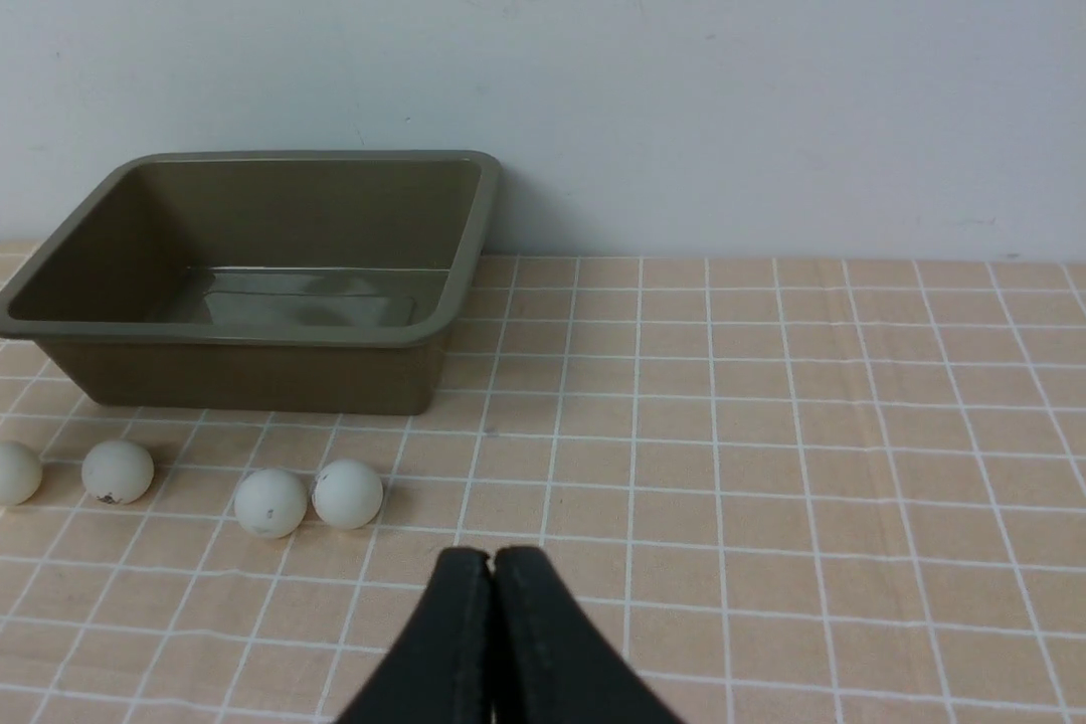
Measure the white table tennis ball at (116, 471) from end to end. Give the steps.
Real size ≈ 4.0 cm
Endpoints: (83, 467), (152, 476)
Size in the image = √((152 − 83)² + (476 − 467)²) = 70 px
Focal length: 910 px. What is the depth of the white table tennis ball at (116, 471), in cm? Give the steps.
Distance from the camera = focal length × real size / size in the image = 910 × 4.0 / 70 = 52.0 cm
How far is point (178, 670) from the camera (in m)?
0.470
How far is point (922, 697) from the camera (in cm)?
40.8
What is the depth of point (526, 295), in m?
0.683
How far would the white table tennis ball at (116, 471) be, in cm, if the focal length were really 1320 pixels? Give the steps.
Distance from the camera = focal length × real size / size in the image = 1320 × 4.0 / 70 = 75.4 cm
